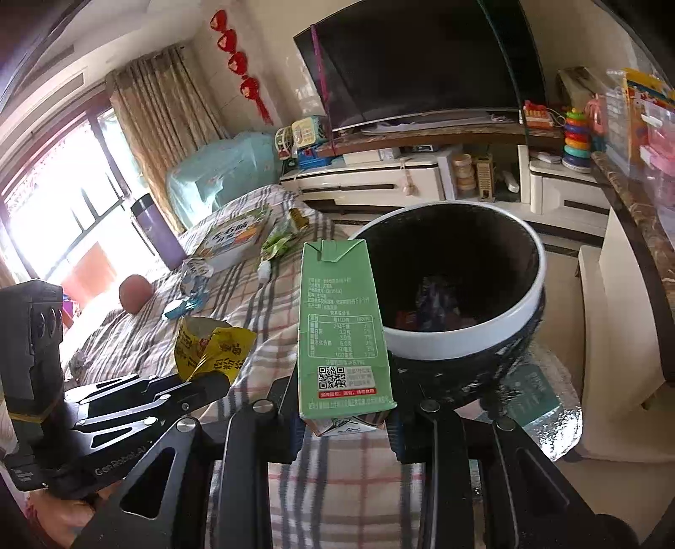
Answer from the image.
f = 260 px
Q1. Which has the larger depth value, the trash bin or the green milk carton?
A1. the trash bin

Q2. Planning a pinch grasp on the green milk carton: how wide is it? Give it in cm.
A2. about 3.2 cm

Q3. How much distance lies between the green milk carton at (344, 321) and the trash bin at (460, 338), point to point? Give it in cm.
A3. about 9.0 cm

